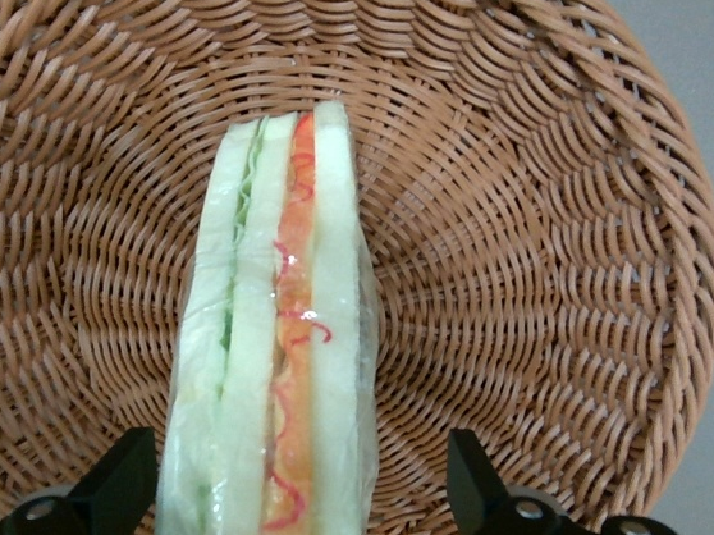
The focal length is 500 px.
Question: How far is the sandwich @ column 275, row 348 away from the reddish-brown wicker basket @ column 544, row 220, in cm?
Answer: Estimated: 13.2 centimetres.

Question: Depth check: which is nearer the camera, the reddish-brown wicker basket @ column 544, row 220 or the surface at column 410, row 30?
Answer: It's the surface at column 410, row 30.

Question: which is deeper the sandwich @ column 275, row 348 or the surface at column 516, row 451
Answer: The farther one is the surface at column 516, row 451.

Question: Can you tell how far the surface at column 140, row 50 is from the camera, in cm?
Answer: That's 18.1 centimetres.

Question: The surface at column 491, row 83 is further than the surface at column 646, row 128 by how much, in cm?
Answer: Around 2.9 centimetres deeper.

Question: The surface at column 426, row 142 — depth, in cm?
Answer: That's 19.9 centimetres.

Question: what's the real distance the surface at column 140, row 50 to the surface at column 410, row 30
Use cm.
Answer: My estimate is 9.9 centimetres.

